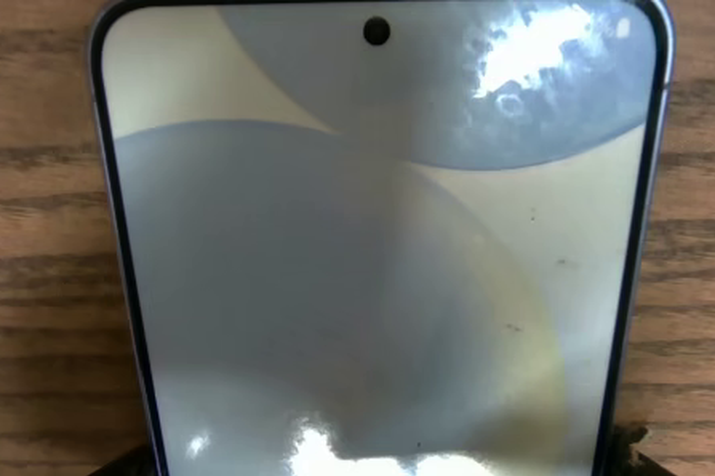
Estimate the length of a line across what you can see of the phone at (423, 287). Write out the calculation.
True span: about 7.3 cm
Edge pixels: (125, 287), (632, 287)
Span in pixels = 632 - 125 = 507 px
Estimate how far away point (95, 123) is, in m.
0.08
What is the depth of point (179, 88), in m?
0.07
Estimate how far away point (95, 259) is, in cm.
8.4
